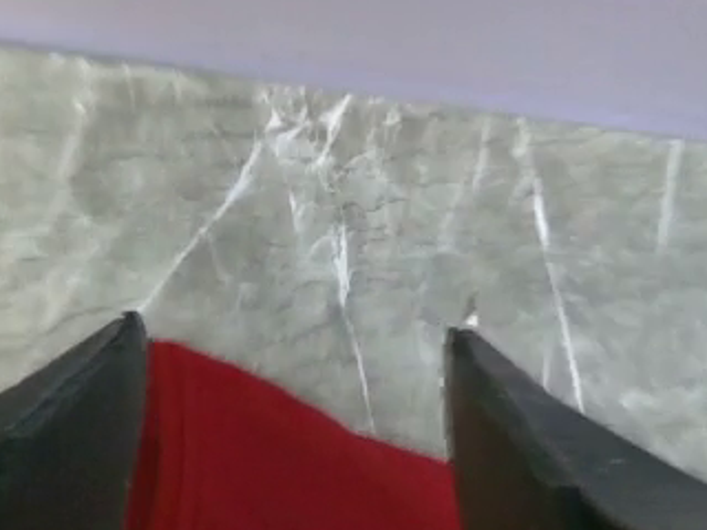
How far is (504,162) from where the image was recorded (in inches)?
15.17

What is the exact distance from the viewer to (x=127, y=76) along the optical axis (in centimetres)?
32.3

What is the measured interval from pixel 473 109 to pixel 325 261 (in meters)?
0.103

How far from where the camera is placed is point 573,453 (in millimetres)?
92

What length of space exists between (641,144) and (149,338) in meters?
0.255

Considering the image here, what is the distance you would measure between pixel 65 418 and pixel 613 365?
32.0cm

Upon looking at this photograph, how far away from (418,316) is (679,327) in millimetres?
136

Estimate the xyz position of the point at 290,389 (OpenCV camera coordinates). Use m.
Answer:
(-0.024, 0.046, 0.324)

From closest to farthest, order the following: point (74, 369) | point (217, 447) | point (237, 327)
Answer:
point (74, 369) < point (217, 447) < point (237, 327)

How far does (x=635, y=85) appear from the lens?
1.247 ft

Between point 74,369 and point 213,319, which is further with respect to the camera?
point 213,319

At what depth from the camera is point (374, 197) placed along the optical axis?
1.165 ft

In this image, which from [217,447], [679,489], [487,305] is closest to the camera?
[679,489]

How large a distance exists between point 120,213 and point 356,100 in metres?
0.111

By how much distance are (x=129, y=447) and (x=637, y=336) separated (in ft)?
1.000

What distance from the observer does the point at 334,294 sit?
0.340m

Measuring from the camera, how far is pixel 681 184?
0.426 m

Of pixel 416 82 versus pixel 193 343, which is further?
pixel 416 82

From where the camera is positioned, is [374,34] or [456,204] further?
[456,204]

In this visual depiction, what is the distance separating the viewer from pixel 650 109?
1.353ft

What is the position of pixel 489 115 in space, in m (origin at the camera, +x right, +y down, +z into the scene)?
(0.060, -0.067, 0.387)

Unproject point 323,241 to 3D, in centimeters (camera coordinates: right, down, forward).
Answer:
(-1.2, -0.9, 34.2)

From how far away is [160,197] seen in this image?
0.319 metres
